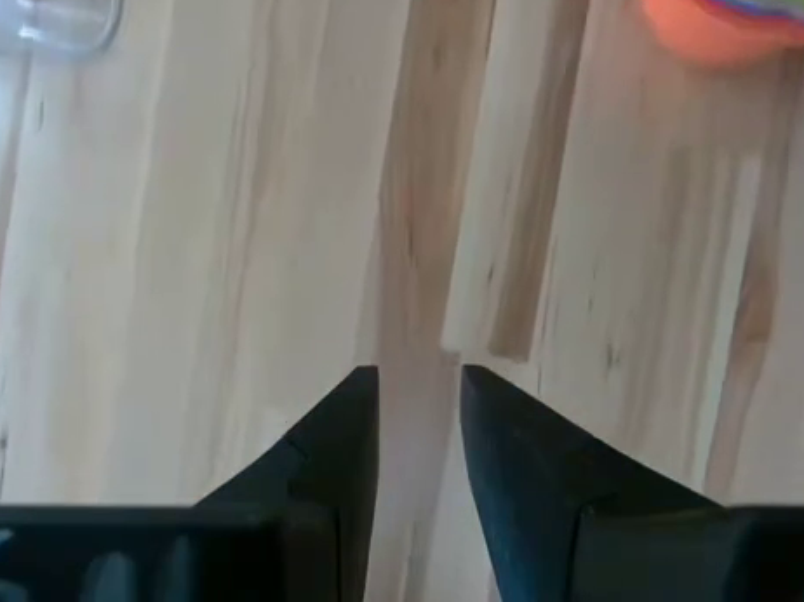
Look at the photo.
From the tips of the fingers, how far is it to the orange cup? Answer in a sentence.
Answer:
It's 216 millimeters.
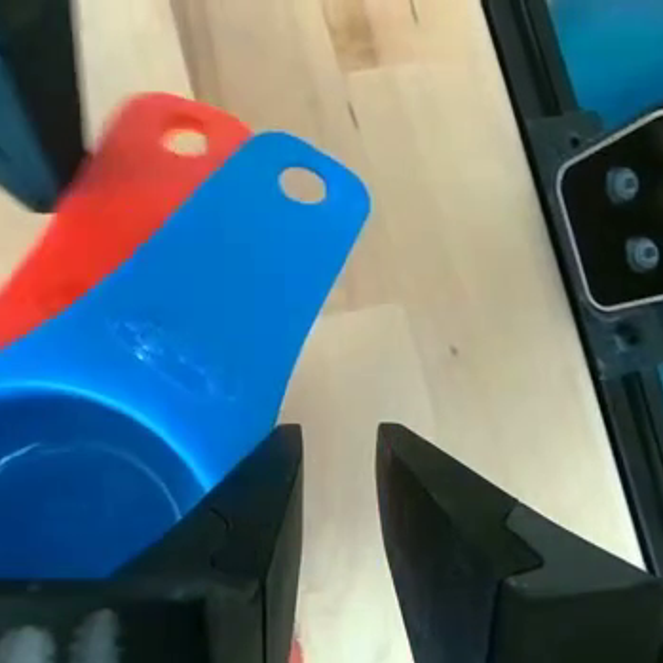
From the tips of the fingers, how far is it to the blue measuring cup? Answer in a sentence.
Answer:
It's 71 millimeters.
